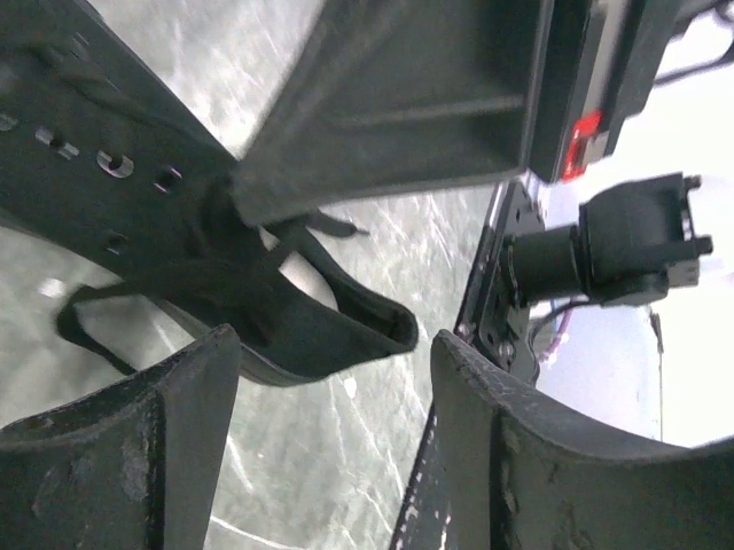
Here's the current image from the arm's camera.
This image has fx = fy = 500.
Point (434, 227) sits 38.0 cm from the camera.
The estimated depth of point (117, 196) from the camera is 15.3 cm.
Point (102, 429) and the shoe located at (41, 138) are 10.8 cm apart.
